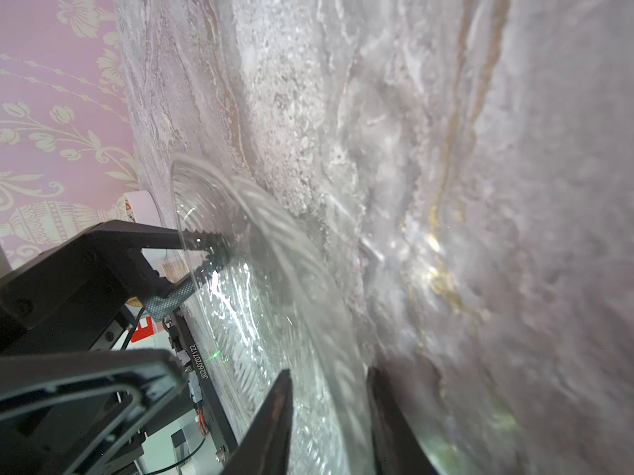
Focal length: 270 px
(1) Checking: how far is the spot at (318, 88) from my camera right now, in centimetres? Tell me briefly.
Solution: The spot at (318, 88) sits 8.5 centimeters from the camera.
(2) Please give distance of the spot at (19, 103) from the spot at (376, 289). Report lengths in centimetres. Tell me briefly.
Solution: Taking depth into account, the spot at (19, 103) and the spot at (376, 289) are 48.1 centimeters apart.
(3) How far is the spot at (417, 315) to the spot at (318, 88), in centimetres? Tell me briefly.
Solution: The 3D distance between the spot at (417, 315) and the spot at (318, 88) comes to 7.2 centimeters.
(4) Give the depth of the spot at (19, 103) relative to the camera. Report lengths in centimetres. Tell me briefly.
Solution: In camera coordinates, the spot at (19, 103) has a depth of 33.1 centimeters.
(5) Are the camera and the spot at (376, 289) separated by more than 10 centimeters?
Solution: no
